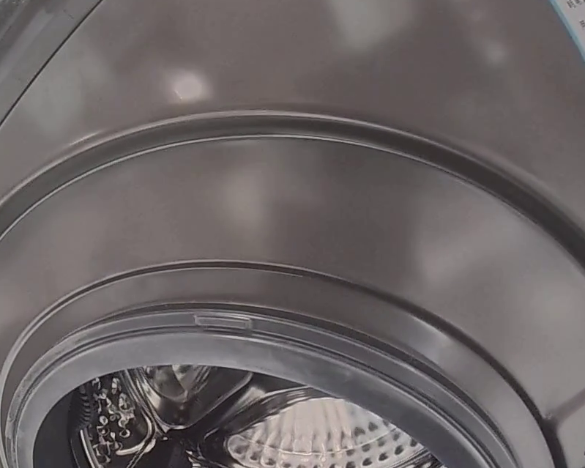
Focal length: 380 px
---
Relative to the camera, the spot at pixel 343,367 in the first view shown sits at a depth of 0.130m.
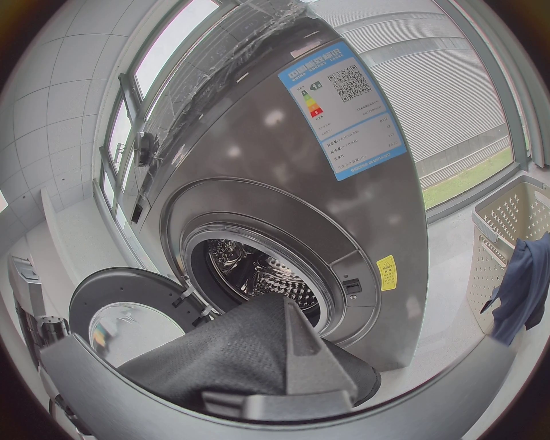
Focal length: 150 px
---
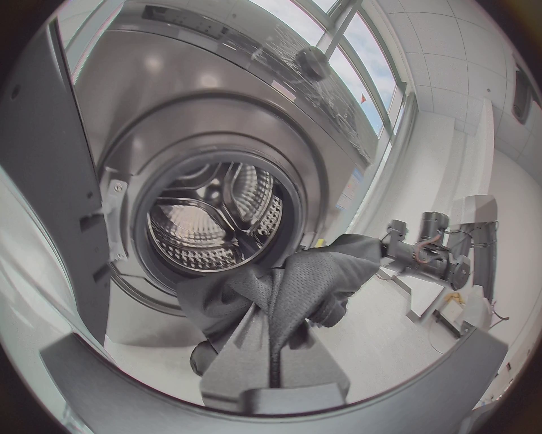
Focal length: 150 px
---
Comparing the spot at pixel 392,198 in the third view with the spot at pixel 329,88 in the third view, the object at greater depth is the spot at pixel 392,198 in the third view.
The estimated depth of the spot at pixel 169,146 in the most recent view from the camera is 0.147m.
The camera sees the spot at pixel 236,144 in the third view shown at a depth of 0.185m.
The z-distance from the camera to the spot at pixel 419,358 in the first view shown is 0.134m.
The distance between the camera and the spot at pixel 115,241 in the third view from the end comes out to 0.137m.
